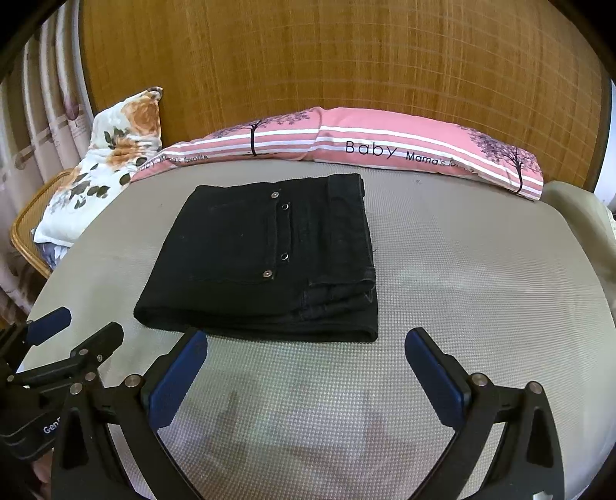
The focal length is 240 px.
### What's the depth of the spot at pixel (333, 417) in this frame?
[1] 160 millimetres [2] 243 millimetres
1

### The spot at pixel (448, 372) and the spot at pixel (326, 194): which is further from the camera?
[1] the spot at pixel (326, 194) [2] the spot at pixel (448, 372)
1

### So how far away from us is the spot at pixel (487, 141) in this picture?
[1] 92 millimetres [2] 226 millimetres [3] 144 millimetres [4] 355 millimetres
4

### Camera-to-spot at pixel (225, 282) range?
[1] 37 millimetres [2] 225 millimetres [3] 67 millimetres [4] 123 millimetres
2

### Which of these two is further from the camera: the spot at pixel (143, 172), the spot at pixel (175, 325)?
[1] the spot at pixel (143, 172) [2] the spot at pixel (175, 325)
1

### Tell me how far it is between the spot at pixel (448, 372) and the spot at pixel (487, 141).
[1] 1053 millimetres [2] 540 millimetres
2

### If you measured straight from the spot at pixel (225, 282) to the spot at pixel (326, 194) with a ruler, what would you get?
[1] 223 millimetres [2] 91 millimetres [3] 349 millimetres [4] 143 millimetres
4

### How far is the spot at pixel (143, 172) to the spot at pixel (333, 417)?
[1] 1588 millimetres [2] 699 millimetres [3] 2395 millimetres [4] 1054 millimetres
2

